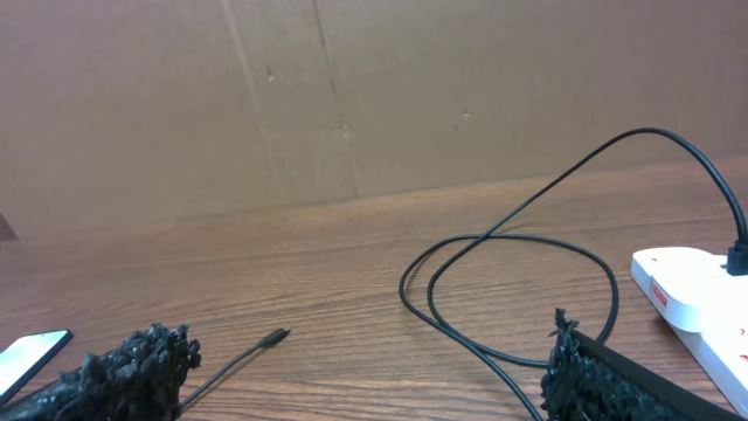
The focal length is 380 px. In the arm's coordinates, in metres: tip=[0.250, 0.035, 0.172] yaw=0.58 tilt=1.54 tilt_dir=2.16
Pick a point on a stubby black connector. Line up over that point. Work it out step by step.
Stubby black connector: at (739, 252)
Spot straight below the gripper: below the picture
Offset right in the picture ≈ 0.241 m
Offset up in the picture ≈ 0.160 m
Picture right, in the arm's axes = (cos(yaw), sin(yaw)) = (cos(0.58), sin(0.58)) = (0.836, 0.548)
Picture up, in the arm's axes = (-sin(yaw), cos(yaw)) = (-0.548, 0.836)
Move = offset right × picture right + offset up × picture up = 0.241 × (0.836, 0.548) + 0.160 × (-0.548, 0.836) = (0.114, 0.266) m
Goal = tip + move = (0.250, 0.035) + (0.114, 0.266) = (0.364, 0.301) m
Length of the move = √(0.114² + 0.266²) = 0.289 m
Lined up before moving (within 0.02 m)? 0.289 ≥ 0.02, so no
